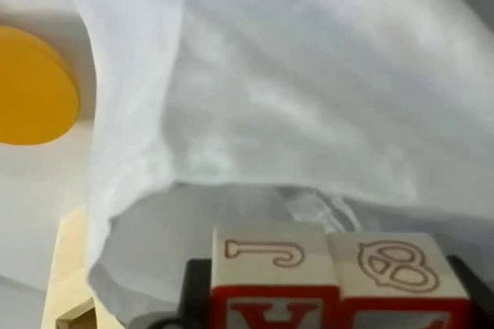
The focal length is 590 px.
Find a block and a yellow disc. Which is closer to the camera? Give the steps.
Block: at (403, 309), depth ≈ 13.6 cm
Yellow disc: at (4, 89), depth ≈ 29.3 cm
Compare the depths: 13.6 < 29.3
Closer to the camera: block
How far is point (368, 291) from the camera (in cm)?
13.6
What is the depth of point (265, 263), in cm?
14.0
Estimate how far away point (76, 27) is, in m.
0.28
